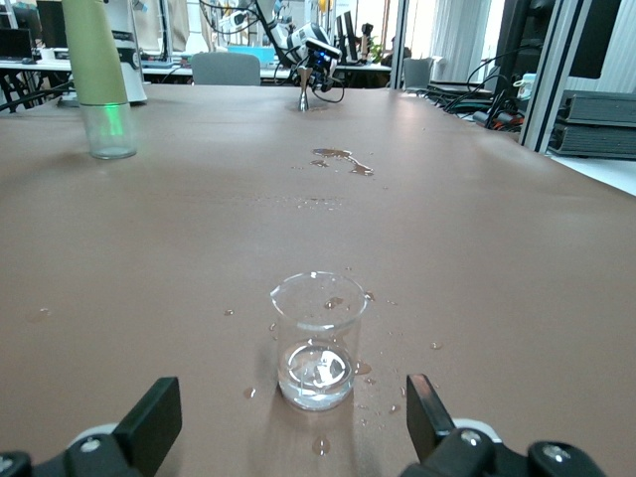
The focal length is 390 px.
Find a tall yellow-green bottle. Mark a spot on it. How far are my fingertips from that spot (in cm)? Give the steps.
Where the fingertips would meet: pixel (294, 380), depth: about 16.4 cm
Tall yellow-green bottle: pixel (95, 67), depth: about 56.1 cm
Forward = object depth - fingertip depth = 56.1 - 16.4 = 39.7 cm
Right of the fingertips: about -31.9 cm
Down from the fingertips: about -31.5 cm
Straight-line distance = sqrt(forward^2 + right^2 + down^2) = sqrt(39.7^2 + (-31.9)^2 + (-31.5)^2) = 59.9 cm
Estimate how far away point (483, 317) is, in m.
0.291
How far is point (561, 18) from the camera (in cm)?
65.9
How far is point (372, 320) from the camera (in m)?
0.284
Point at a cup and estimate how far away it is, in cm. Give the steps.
Position in the image: (321, 305)
Opposite edges: (279, 344), (358, 337)
Span in the image = sqrt((358 - 279)^2 + (344 - 337)^2) = 79 px
Real span: about 5.4 cm
Distance = focal length * real span / span in the image = 390 * 5.4 / 79 = 26.7 cm
